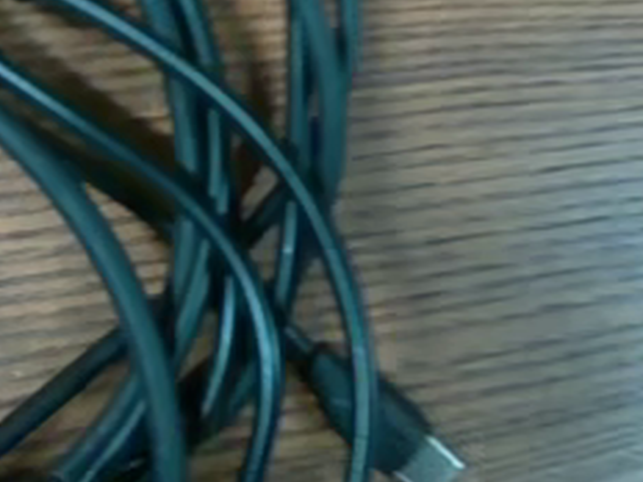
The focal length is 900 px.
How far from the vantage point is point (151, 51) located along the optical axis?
120mm

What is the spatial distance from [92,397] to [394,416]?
4.2cm

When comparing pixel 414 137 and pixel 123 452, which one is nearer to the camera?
pixel 123 452

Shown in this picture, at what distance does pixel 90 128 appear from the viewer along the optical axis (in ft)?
0.394

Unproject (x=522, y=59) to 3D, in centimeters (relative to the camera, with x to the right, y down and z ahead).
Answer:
(3.4, -3.1, 14.8)

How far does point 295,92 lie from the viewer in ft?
0.427

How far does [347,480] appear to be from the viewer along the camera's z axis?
12.6 cm

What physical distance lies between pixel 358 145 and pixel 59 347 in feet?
0.169

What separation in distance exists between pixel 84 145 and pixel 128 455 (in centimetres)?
4.1

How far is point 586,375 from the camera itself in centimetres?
14.7

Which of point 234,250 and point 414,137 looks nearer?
point 234,250

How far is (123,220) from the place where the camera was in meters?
0.130

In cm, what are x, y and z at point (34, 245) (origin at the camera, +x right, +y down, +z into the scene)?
(-3.8, 0.0, 12.6)

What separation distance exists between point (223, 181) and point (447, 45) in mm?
45

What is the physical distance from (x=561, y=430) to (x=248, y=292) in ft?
0.199

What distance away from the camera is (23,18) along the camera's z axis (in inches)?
5.05

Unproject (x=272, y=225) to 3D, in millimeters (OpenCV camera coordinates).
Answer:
(-7, -2, 133)

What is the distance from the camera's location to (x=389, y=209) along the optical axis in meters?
0.140

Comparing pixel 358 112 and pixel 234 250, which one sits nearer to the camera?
pixel 234 250

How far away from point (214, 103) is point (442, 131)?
0.134ft

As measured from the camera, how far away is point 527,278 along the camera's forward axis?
0.477 feet
